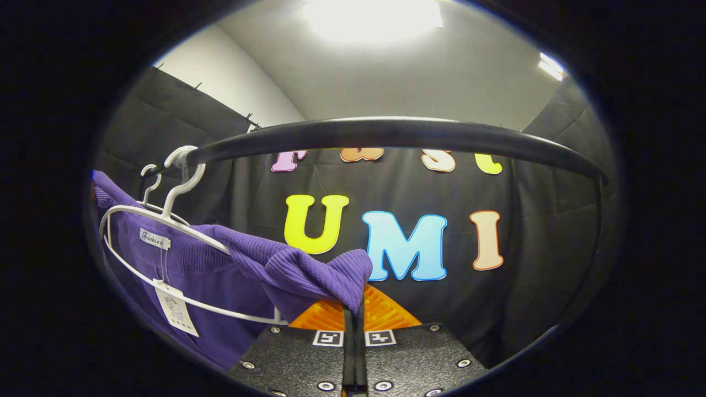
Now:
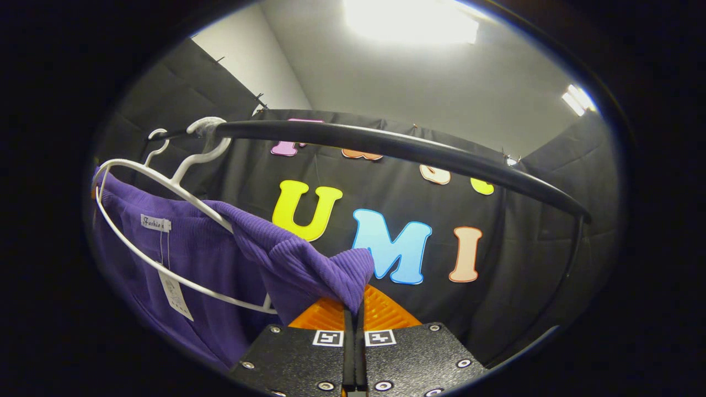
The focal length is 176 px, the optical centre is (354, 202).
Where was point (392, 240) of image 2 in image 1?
[407, 238]
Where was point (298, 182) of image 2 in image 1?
[303, 195]
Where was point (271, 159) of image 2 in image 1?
[273, 177]
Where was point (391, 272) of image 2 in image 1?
[412, 270]
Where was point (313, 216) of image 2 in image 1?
[324, 227]
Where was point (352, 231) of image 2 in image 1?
[364, 235]
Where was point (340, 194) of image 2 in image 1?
[346, 200]
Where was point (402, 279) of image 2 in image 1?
[425, 276]
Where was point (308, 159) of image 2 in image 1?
[309, 170]
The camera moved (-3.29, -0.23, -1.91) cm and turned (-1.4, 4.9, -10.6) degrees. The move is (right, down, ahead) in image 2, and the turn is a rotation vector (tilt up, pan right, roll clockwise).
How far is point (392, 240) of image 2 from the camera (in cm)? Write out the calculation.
Same point in image 1: (407, 238)
Lens distortion: small
Corrected for the turn = (407, 238) rotated by (1.4, -4.9, 10.6) degrees = (384, 240)
Parallax in x = 384 - 392 = -8 px, too small to triangulate
Estimated depth: about 69.0 cm
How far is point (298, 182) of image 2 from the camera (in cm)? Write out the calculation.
Same point in image 1: (303, 195)
Lens distortion: small
Corrected for the turn = (303, 195) rotated by (1.4, -4.9, 10.6) degrees = (289, 179)
Parallax in x = 289 - 298 = -9 px, too small to triangulate
Estimated depth: about 84.7 cm
